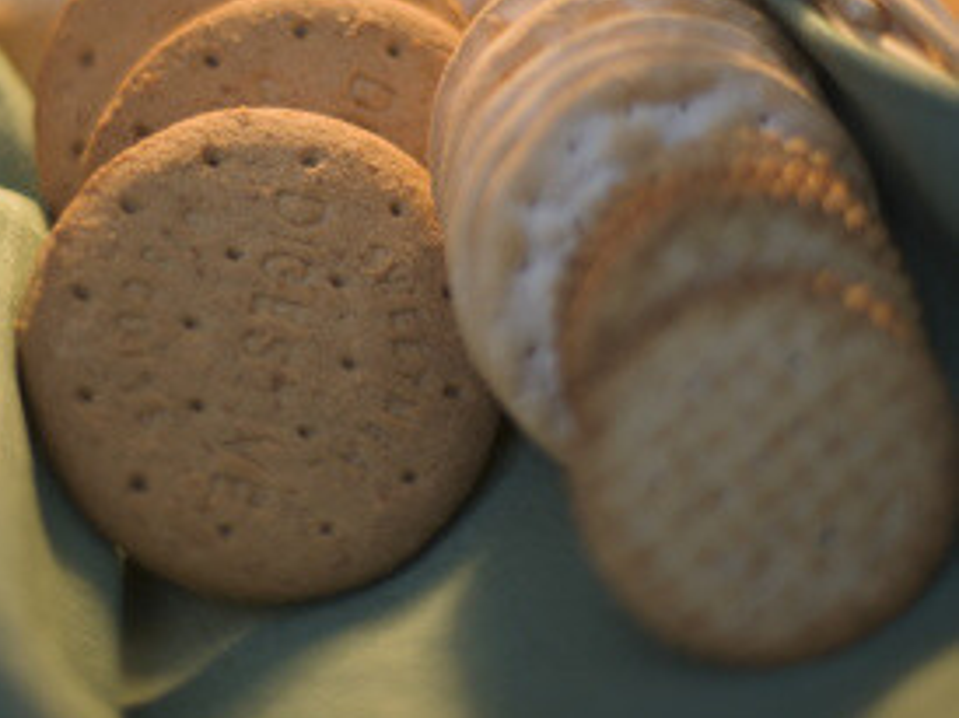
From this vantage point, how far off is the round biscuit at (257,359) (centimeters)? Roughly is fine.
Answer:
37 centimeters
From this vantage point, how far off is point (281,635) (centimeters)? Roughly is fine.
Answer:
36 centimeters
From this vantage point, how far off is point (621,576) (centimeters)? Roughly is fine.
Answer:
34 centimeters
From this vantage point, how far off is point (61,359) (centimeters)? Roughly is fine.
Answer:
37 centimeters
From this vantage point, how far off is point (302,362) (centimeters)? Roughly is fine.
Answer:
37 centimeters
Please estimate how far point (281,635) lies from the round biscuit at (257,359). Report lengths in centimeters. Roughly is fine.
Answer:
4 centimeters
